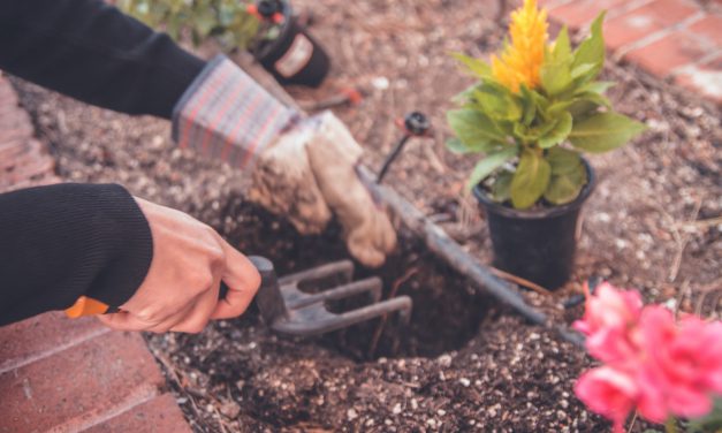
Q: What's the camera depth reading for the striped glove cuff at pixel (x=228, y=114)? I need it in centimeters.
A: 103.0cm.
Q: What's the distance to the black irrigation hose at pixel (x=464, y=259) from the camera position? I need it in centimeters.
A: 105.5cm.
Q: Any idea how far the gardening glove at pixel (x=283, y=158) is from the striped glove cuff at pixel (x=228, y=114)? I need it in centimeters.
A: 6.8cm.
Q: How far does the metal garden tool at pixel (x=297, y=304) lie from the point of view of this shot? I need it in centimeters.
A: 96.6cm.
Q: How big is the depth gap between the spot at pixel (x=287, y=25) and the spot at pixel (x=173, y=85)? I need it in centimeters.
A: 24.4cm.
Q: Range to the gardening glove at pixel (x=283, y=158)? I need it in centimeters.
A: 102.4cm.
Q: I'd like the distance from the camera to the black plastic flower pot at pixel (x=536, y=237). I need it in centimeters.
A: 99.3cm.
